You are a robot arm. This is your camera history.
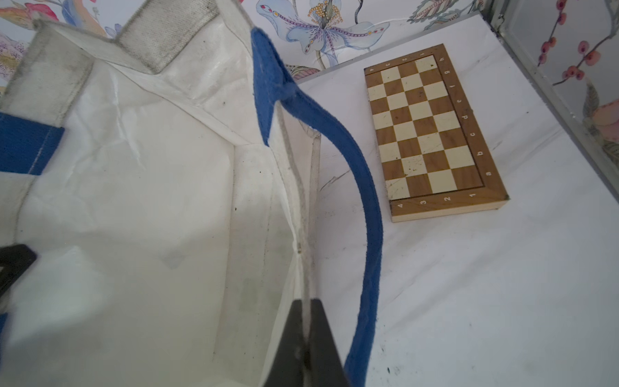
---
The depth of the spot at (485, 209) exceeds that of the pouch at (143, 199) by 0.097 meters.
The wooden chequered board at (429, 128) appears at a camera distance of 0.306 meters.
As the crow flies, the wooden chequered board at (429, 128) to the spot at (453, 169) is 0.061 meters.
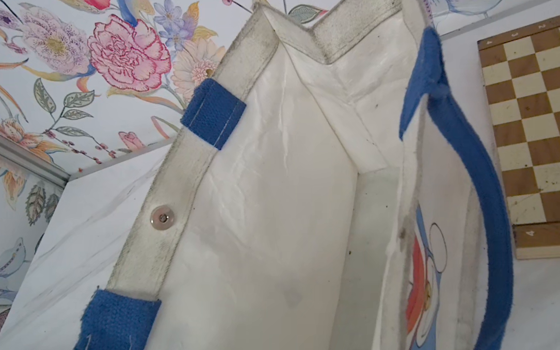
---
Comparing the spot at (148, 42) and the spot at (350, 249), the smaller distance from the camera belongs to the spot at (350, 249).
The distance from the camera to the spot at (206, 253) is 0.239 meters.
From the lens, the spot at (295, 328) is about 0.294 meters away.
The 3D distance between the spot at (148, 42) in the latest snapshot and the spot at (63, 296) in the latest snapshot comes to 0.445 meters.
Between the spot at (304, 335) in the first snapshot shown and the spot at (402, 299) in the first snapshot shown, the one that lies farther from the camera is the spot at (402, 299) in the first snapshot shown.
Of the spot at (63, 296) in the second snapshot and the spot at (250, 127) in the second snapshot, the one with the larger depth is the spot at (63, 296) in the second snapshot.
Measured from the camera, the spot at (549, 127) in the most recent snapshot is 0.305 meters away.
